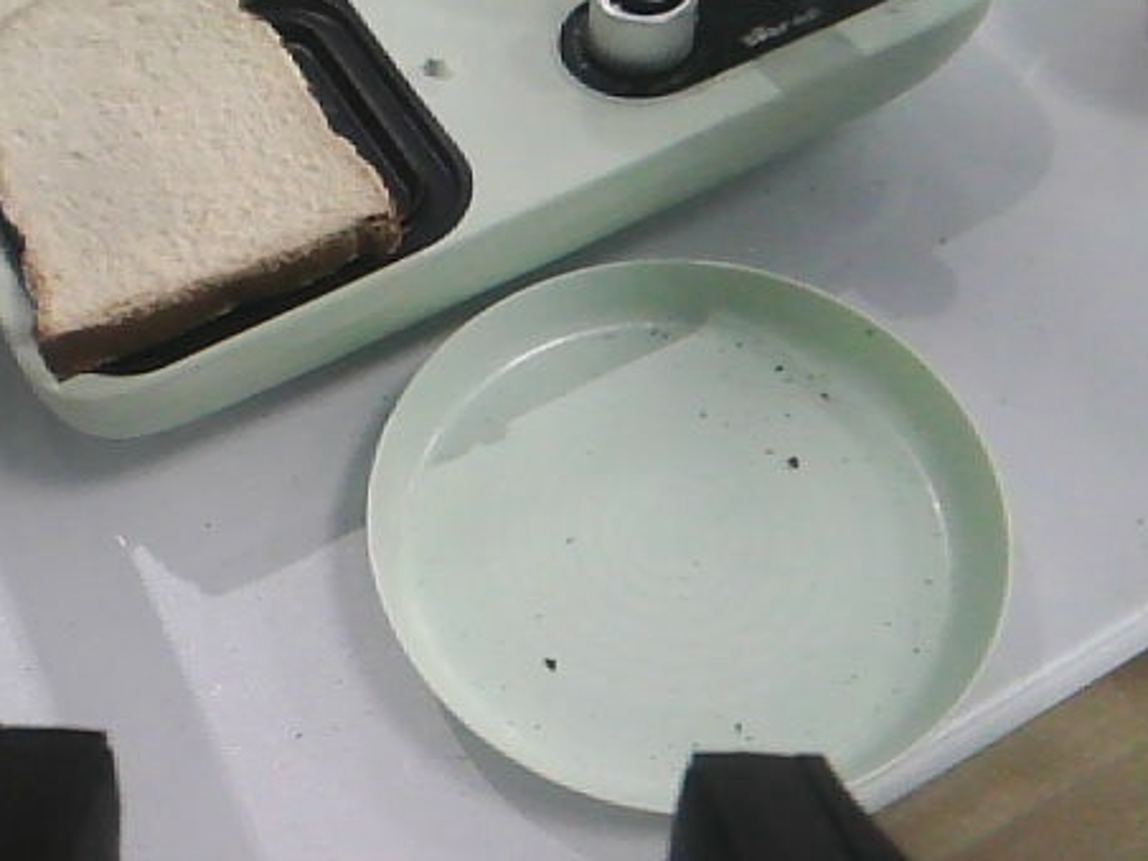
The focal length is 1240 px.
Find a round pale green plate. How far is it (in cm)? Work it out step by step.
Location: (684, 509)
Endpoints: (377, 576), (997, 486)
Span in pixels = sqrt((997 - 377)^2 + (576 - 486)^2) = 626 px
Physical span ≈ 18.4 cm
Distance = focal length * physical span / span in pixels = 1240 * 18.4 / 626 = 36.4 cm
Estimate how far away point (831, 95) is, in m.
0.400
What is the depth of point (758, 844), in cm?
9.6
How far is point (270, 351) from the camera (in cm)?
36.4
